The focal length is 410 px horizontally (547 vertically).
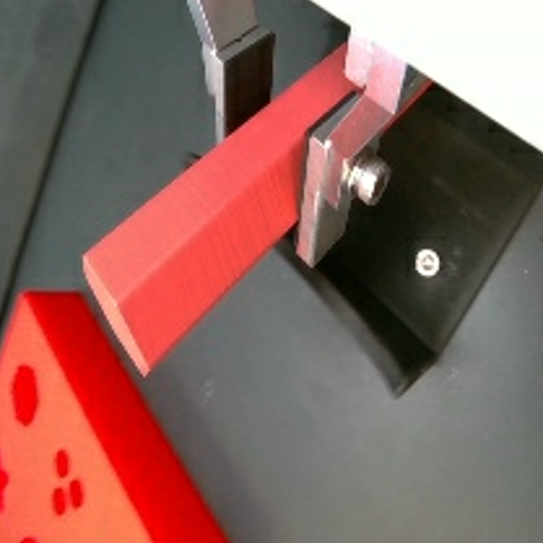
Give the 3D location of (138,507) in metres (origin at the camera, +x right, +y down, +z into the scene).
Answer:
(-0.079, 0.106, 0.235)

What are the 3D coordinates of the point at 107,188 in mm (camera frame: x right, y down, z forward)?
(-134, -51, 328)

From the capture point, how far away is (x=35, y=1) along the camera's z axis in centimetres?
32.0

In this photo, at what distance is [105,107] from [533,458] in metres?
0.337

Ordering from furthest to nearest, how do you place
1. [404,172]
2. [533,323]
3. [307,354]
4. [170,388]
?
1. [170,388]
2. [307,354]
3. [404,172]
4. [533,323]

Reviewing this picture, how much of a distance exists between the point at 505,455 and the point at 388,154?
0.392 ft

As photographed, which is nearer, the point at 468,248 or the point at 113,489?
the point at 468,248

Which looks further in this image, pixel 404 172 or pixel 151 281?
pixel 404 172

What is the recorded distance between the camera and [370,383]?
0.219 metres

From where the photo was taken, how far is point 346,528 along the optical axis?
22.2 cm

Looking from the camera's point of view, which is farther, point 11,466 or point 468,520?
point 11,466

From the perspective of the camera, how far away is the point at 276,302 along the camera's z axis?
248 mm

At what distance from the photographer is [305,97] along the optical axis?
0.145 m

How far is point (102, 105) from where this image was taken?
33.4 centimetres

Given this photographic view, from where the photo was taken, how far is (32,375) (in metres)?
0.313

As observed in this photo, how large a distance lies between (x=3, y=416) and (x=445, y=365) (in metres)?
0.318

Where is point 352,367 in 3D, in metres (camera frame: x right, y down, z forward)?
(0.044, 0.039, 0.224)

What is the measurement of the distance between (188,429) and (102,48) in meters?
0.246

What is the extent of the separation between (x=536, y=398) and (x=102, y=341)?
11.19 inches

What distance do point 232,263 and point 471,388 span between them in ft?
0.440

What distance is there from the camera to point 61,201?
1.177ft

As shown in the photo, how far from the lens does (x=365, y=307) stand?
176 millimetres

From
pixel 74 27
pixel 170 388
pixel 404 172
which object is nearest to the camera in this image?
pixel 404 172
